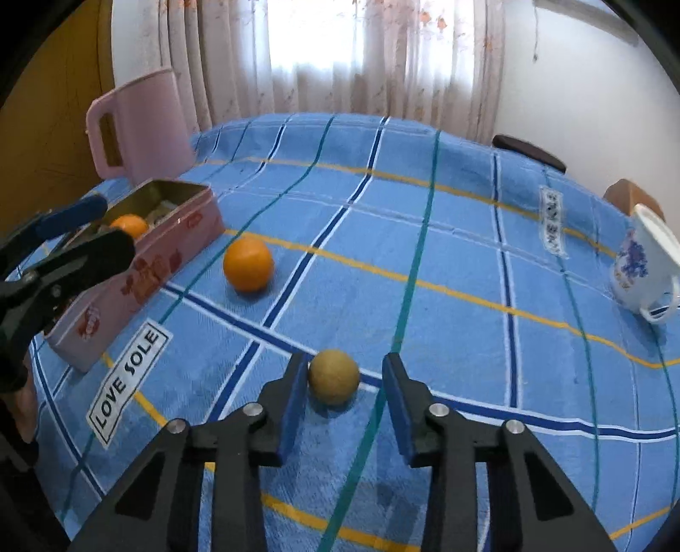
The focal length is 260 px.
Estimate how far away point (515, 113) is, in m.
1.454
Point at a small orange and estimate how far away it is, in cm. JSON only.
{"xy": [249, 263], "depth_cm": 15.8}
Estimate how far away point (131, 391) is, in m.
0.116
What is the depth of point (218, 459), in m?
0.052
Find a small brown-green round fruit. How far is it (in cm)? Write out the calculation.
Position in the image: (334, 372)
Edge pixels: (314, 357), (351, 395)
Span in pixels = √((351 − 314)² + (395 − 357)²) = 53 px
True span ≈ 2.5 cm
Distance from the camera = focal length × true span / span in pixels = 260 × 2.5 / 53 = 12.3 cm
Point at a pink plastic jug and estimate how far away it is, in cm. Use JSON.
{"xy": [154, 131], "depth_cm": 28.2}
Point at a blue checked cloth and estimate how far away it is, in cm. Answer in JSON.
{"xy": [501, 313], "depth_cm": 15.7}
